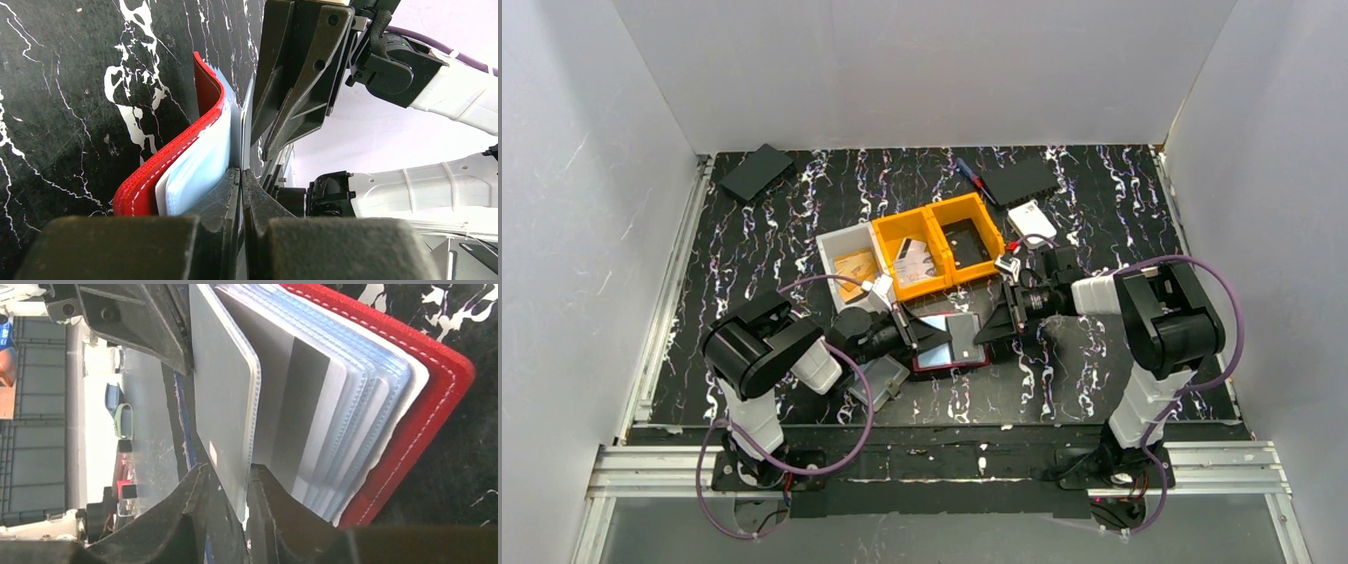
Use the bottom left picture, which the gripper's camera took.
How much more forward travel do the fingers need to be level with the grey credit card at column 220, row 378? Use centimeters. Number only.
2.2
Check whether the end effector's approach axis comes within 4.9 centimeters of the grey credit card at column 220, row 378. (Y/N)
Y
